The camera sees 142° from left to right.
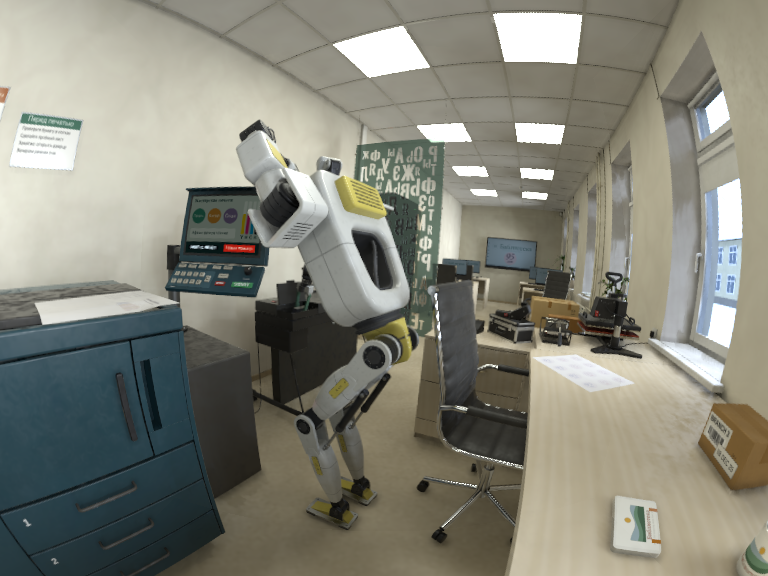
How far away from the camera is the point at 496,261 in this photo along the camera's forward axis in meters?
8.45

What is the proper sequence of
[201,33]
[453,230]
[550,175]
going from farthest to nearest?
1. [453,230]
2. [550,175]
3. [201,33]

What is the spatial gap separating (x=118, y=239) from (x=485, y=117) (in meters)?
3.52

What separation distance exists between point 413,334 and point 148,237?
66.56 inches

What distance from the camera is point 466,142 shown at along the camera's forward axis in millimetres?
3816

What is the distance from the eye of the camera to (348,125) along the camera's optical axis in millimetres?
3277

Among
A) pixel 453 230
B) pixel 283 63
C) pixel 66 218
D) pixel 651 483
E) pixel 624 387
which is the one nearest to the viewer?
pixel 651 483

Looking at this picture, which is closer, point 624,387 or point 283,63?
point 624,387

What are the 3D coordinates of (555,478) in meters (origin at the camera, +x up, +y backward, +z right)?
(-0.400, -0.495, 0.360)

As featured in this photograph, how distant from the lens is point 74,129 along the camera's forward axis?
2.982 feet

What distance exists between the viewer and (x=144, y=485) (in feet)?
1.89

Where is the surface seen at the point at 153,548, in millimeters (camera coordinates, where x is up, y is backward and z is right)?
(-843, -542, -746)

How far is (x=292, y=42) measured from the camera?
1780 mm

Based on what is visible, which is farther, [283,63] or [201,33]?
[283,63]

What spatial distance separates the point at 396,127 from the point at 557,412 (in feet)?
12.05

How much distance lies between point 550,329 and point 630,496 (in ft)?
4.16

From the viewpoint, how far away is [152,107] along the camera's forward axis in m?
1.32

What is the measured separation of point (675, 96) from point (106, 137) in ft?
11.80

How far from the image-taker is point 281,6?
4.405 feet

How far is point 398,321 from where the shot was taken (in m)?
1.01

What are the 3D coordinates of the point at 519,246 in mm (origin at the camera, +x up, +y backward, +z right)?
(1170, -8122, 3820)

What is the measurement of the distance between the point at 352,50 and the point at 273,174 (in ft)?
6.18

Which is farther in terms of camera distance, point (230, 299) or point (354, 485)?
point (230, 299)
